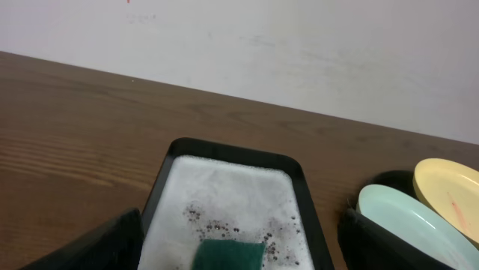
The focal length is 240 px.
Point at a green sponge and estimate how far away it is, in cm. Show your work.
Location: (221, 254)
Opposite edges: (196, 254), (263, 254)
Size in the image = 263 - 196 = 67 px
True size ≈ 6.4 cm
Depth = focal length · true size / size in the image = 240 · 6.4 / 67 = 22.9 cm
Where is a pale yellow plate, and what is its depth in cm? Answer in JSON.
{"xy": [446, 180], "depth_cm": 43.9}
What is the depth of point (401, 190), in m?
0.405
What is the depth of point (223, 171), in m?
0.342
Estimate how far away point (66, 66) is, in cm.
52.1
